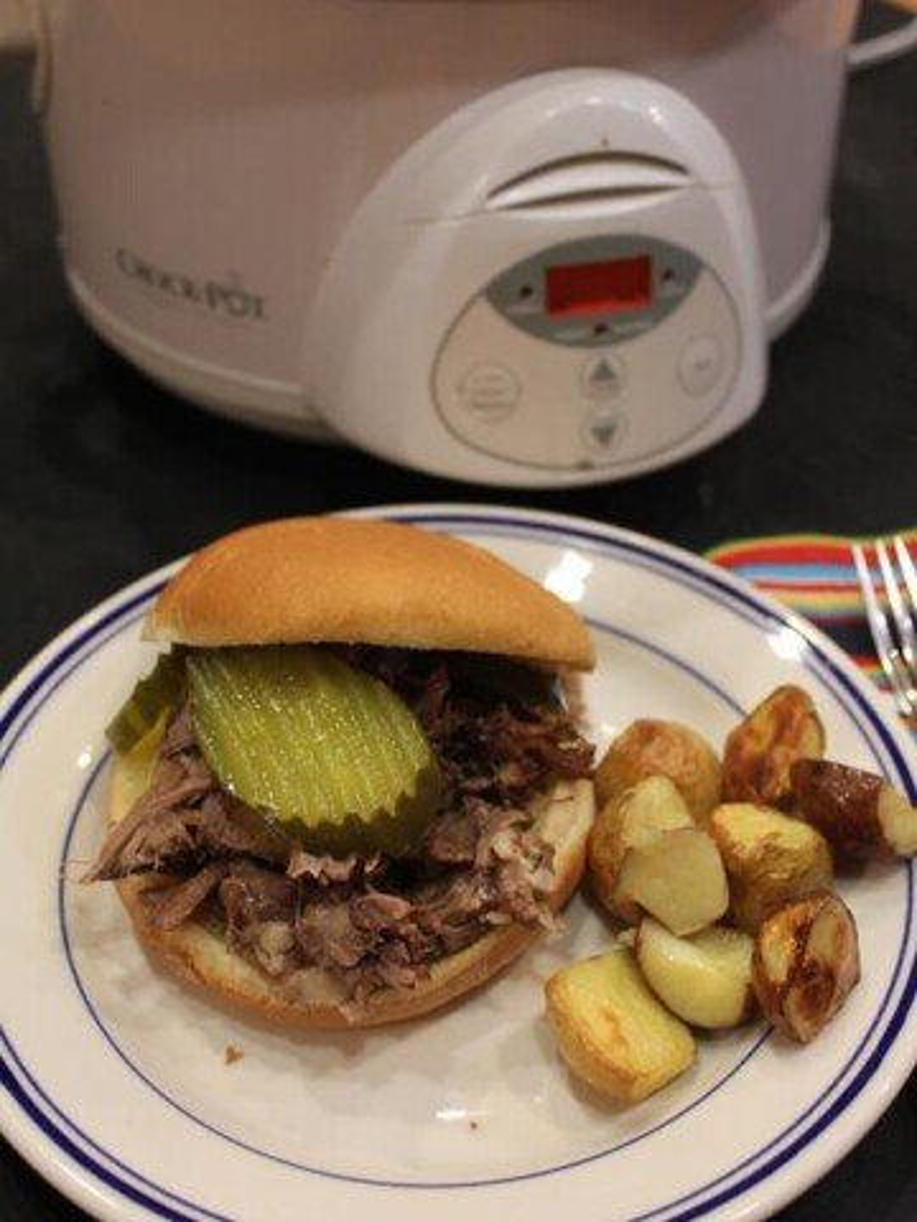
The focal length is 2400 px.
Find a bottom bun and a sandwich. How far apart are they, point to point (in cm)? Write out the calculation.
Bottom bun: pixel (319, 983), depth ~ 53.9 cm
Sandwich: pixel (350, 772), depth ~ 54.6 cm
Offset across the image ~ 4.8 cm
Depth offset = 54.6 - 53.9 = 0.7 cm
Total distance = sqrt(offset across the image**2 + depth offset**2) = sqrt(4.8**2 + 0.7**2) = 4.9 cm
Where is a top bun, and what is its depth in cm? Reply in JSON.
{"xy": [365, 594], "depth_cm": 55.0}
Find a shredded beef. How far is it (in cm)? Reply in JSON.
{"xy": [362, 892], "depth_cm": 54.5}
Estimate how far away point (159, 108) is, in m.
0.61
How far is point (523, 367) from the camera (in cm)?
61.7
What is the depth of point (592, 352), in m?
0.62
